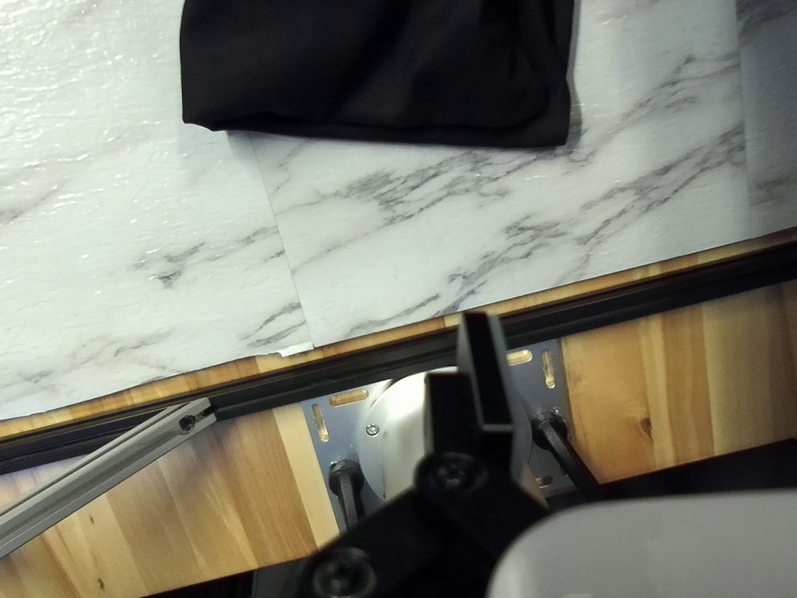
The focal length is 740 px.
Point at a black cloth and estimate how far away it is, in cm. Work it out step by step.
Position in the image: (375, 41)
Opposite edges: (180, 45), (570, 45)
Size in the image = 570 - 180 = 390 px
Actual size ~ 22.9 cm
Depth = focal length * actual size / size in the image = 740 * 22.9 / 390 = 43.5 cm
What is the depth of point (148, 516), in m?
0.55
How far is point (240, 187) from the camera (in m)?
0.47
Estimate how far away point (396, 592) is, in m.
0.10
